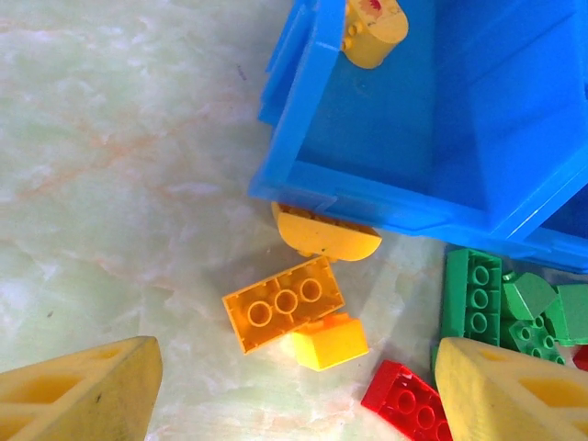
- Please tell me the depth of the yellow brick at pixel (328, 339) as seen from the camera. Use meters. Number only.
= 0.192
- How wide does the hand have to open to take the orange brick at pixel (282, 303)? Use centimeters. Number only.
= 3.1
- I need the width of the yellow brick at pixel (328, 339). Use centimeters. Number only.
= 2.5
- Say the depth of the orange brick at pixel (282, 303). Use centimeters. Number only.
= 20.2
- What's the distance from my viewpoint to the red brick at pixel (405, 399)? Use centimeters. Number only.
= 21.4
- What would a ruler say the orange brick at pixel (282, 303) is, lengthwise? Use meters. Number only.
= 0.064
